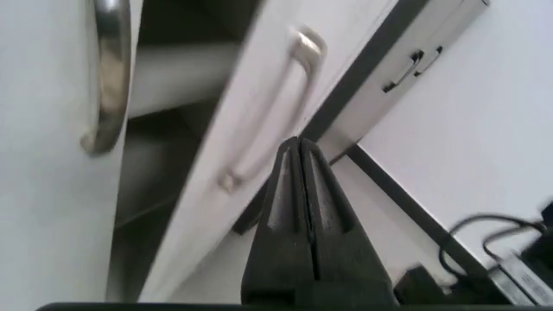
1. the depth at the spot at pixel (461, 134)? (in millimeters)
929 millimeters
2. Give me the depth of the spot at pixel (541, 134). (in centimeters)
81.7 centimeters
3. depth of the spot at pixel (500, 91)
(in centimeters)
83.0 centimeters
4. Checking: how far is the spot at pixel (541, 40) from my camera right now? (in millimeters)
746 millimeters
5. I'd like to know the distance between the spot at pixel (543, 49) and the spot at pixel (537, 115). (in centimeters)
18.1 centimeters
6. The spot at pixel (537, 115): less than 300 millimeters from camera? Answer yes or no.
No
